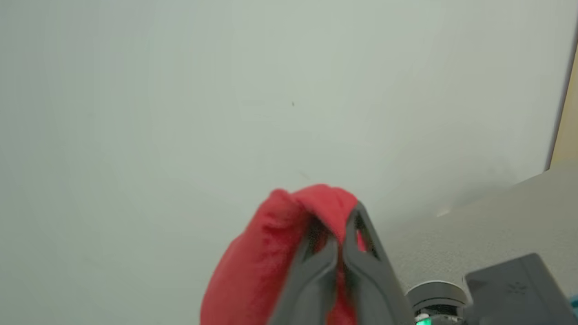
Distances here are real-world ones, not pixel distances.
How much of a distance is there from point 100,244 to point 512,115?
4.376 ft

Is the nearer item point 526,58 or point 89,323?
point 89,323

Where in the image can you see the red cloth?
[248, 292]

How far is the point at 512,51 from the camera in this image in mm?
1084

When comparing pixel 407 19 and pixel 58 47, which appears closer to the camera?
pixel 58 47

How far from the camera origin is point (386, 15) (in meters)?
0.803

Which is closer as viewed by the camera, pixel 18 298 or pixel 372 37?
pixel 18 298

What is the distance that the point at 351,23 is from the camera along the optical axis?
2.489 feet

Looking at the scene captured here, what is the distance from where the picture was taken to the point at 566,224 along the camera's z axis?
616 millimetres

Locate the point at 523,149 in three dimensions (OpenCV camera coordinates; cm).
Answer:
(96.4, -5.7, 127.3)

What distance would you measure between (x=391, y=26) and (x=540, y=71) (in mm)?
830

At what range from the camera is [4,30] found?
1.626 feet

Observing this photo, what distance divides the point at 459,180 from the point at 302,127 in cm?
66.1

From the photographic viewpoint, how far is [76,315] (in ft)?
1.995

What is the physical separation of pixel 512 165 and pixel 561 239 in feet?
2.619

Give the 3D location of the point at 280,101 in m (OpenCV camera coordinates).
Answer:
(-0.014, -0.127, 0.717)

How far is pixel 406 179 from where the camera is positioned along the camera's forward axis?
957 millimetres

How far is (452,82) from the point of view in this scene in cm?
96.7
